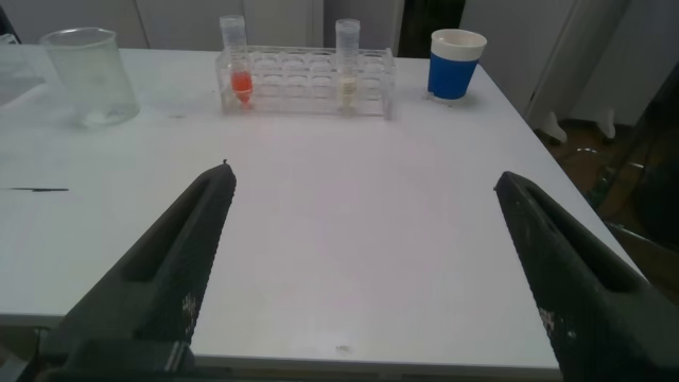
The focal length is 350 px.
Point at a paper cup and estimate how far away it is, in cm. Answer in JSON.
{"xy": [458, 44], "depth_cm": 51.1}
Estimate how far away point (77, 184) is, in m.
0.37
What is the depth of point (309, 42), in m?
1.10
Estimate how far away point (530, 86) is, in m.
1.53
